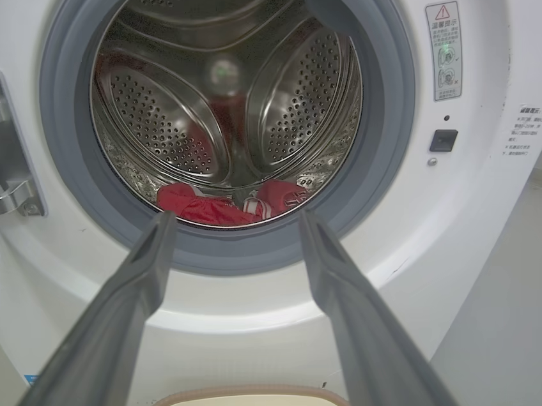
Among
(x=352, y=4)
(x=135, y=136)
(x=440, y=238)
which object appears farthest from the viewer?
(x=135, y=136)

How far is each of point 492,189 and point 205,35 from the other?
582 millimetres

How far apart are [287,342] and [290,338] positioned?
1.1cm

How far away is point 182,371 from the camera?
1.437 feet

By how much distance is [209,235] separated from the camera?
41.8 cm

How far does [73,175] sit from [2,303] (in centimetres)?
19.5

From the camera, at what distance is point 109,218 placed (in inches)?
12.55

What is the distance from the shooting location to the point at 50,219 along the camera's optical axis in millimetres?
311

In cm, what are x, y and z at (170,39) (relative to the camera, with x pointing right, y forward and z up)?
(-20.3, 61.8, 33.4)

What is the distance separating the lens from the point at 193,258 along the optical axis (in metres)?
0.362

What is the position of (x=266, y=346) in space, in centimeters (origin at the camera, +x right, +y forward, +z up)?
(-0.6, 42.6, -19.5)

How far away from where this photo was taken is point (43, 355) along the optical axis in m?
0.391

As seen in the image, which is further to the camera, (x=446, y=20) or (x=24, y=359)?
(x=24, y=359)

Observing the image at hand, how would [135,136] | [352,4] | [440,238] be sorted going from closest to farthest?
[352,4], [440,238], [135,136]

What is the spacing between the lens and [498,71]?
27.8 cm

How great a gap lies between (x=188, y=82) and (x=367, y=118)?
0.465m

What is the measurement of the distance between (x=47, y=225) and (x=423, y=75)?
400 millimetres

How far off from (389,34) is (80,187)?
314 mm

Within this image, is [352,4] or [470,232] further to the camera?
[470,232]

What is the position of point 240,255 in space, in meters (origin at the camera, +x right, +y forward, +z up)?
(-0.036, 0.373, -0.062)

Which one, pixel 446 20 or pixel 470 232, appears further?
pixel 470 232

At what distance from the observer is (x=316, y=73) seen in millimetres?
712

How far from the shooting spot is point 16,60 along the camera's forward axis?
9.25 inches
